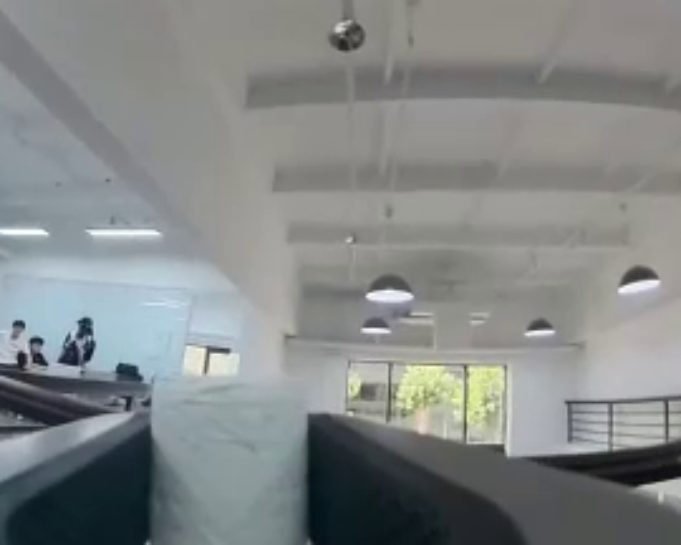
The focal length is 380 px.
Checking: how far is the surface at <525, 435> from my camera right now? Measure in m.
From where the picture was taken, the surface at <525, 435> is about 6.86 m away.
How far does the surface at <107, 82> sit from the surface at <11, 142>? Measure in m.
As the crow flies, the surface at <11, 142> to the surface at <107, 82> is 3.80 m.
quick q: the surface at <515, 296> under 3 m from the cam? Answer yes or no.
no
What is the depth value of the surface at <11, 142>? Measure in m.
From the lens, the surface at <11, 142> is about 3.41 m away.
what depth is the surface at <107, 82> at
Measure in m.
Seen from the camera, the surface at <107, 82> lies at a depth of 1.31 m.
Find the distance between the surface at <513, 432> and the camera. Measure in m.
The surface at <513, 432> lies at roughly 6.85 m from the camera.
